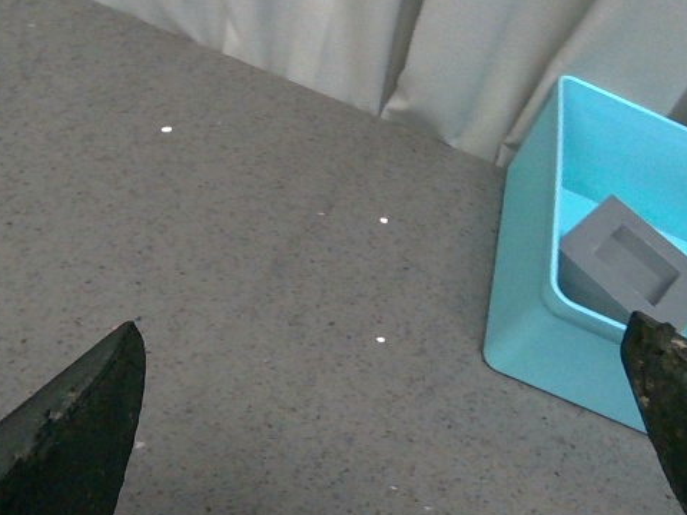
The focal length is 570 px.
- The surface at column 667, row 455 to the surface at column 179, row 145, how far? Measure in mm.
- Around 414 millimetres.
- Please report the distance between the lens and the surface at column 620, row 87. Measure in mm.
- About 469 millimetres from the camera.
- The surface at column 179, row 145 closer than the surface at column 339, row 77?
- yep
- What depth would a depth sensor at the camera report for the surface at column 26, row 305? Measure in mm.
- 333 millimetres.
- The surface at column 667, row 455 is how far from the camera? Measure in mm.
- 93 millimetres, roughly.
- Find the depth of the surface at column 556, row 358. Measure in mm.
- Looks like 363 millimetres.
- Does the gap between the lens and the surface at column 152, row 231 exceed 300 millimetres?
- yep
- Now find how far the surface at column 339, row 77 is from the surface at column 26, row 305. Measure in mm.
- About 328 millimetres.
